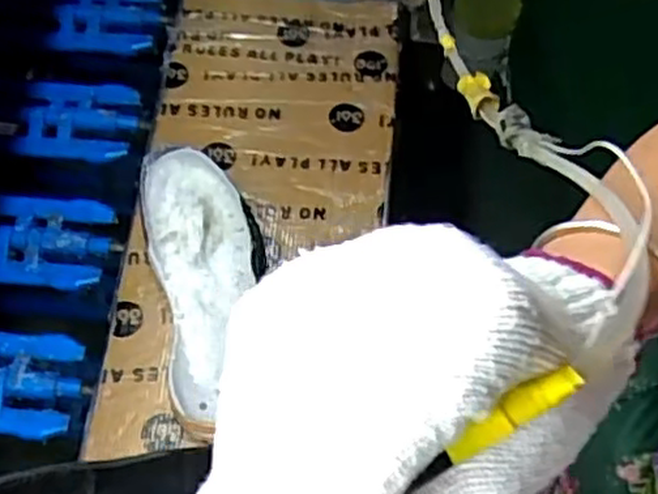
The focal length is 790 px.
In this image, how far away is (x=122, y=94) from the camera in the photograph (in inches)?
33.16

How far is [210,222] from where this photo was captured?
70.2 centimetres

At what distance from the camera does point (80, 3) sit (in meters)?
0.91

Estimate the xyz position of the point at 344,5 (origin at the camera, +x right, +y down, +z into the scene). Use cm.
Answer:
(1.6, -25.7, 84.7)

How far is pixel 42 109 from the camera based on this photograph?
0.83m

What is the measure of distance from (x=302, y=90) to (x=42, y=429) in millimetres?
412

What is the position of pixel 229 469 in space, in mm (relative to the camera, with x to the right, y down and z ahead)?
(-26, 58, 207)

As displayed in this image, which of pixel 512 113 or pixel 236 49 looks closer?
pixel 512 113

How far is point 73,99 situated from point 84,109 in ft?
0.06

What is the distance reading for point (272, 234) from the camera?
0.73 metres

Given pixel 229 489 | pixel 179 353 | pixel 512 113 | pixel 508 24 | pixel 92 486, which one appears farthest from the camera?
pixel 508 24

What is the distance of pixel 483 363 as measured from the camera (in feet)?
0.62

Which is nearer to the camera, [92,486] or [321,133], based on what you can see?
[92,486]

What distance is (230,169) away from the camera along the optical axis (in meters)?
0.76

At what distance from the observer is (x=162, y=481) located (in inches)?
10.00

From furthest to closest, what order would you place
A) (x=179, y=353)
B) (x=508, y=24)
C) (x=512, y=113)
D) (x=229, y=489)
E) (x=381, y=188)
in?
1. (x=508, y=24)
2. (x=381, y=188)
3. (x=179, y=353)
4. (x=512, y=113)
5. (x=229, y=489)

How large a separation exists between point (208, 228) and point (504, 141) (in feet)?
1.10

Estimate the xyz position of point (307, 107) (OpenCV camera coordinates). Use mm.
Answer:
(-22, -141, 806)

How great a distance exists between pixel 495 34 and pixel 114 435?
60.6 cm

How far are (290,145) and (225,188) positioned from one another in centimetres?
10.2

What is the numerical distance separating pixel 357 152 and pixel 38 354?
35.7 centimetres

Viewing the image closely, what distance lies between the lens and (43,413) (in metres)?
0.70

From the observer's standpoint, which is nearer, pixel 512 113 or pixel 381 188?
pixel 512 113
